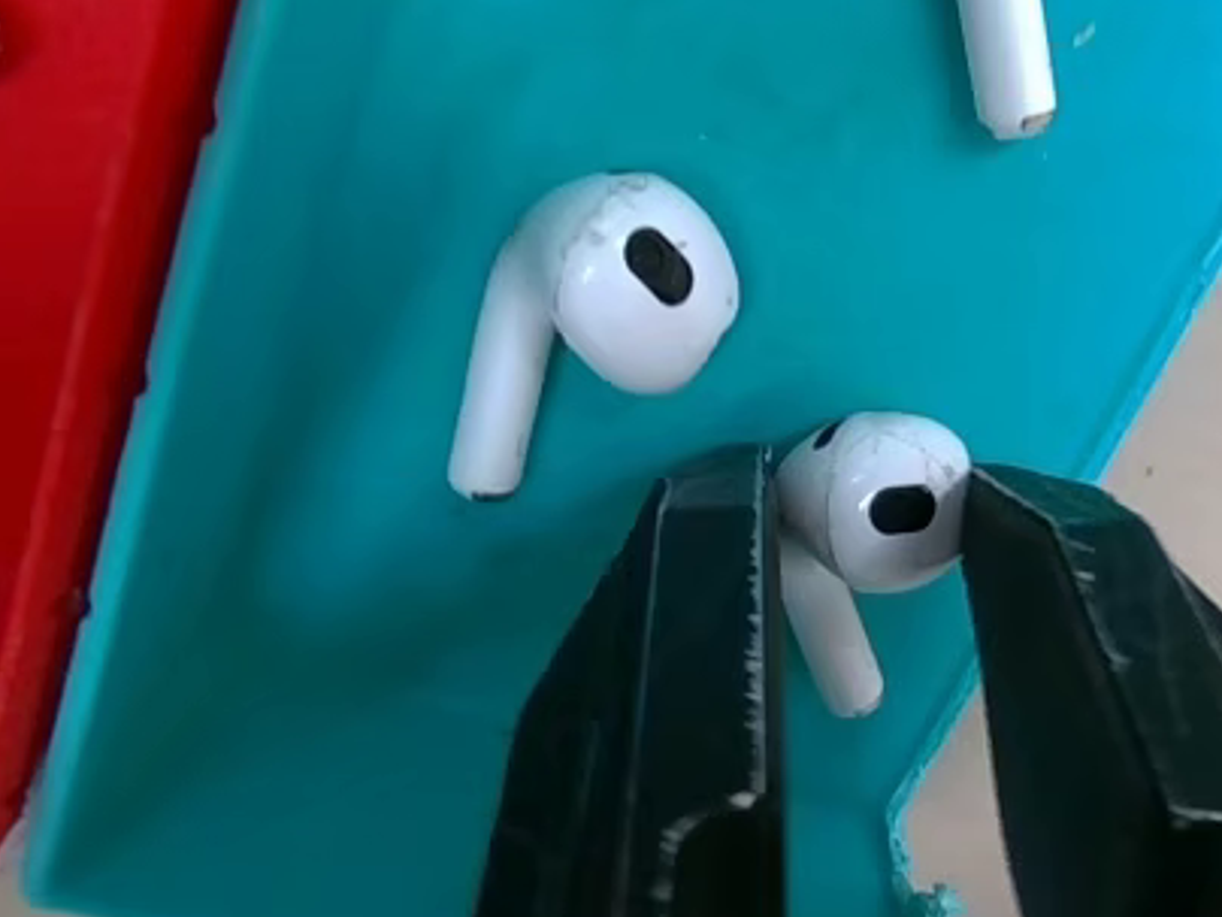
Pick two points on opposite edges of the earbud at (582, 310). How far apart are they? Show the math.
Real size ≈ 2.4 cm
Opposite edges: (466, 382), (716, 228)
Size in the image = √((716 - 466)² + (382 - 228)²) = 294 px
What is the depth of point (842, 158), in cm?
9.6
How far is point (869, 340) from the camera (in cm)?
10.3
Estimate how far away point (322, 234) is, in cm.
9.0
